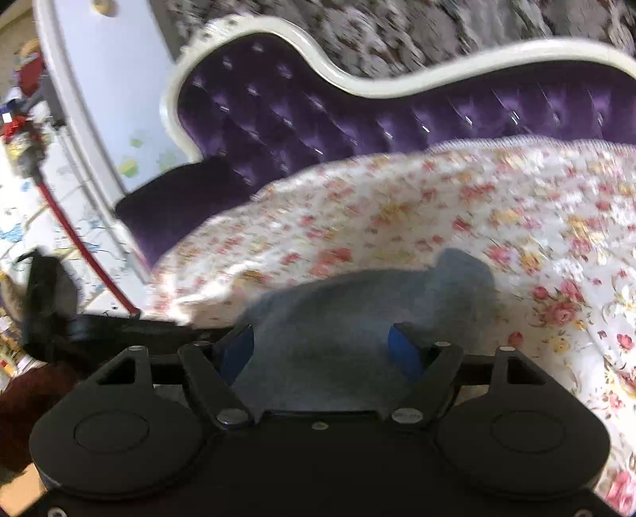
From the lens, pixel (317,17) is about 574mm away.
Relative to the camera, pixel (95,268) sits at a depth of 735mm.
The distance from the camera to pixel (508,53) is 362mm.
